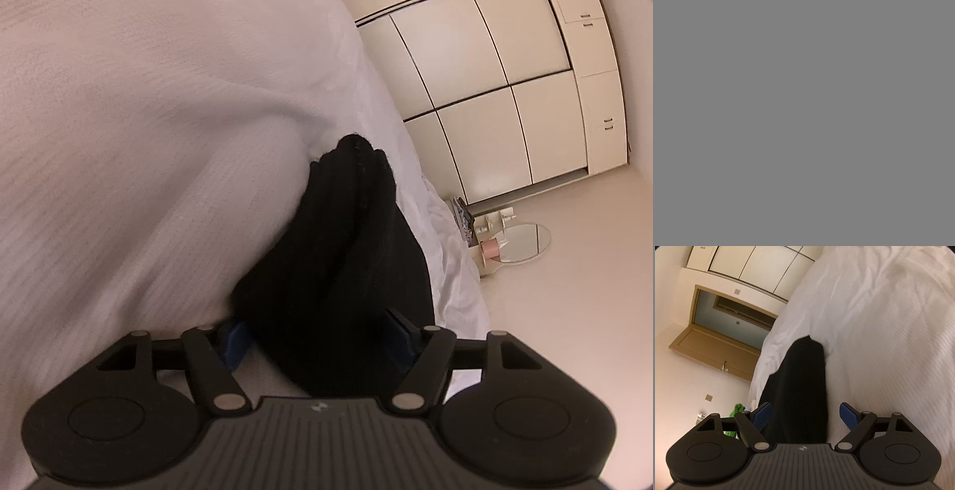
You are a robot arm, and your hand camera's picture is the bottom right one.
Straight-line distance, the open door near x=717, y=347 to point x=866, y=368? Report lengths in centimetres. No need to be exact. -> About 240 cm apart.
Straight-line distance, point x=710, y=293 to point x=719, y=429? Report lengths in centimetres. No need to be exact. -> About 373 cm apart.
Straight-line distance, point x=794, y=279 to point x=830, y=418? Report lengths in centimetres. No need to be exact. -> About 211 cm apart.
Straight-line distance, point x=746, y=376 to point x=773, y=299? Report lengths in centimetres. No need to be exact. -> About 124 cm apart.
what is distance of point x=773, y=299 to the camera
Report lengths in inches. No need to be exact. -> Close to 74 in.
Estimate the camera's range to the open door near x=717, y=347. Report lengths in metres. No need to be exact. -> 1.97 m, roughly.
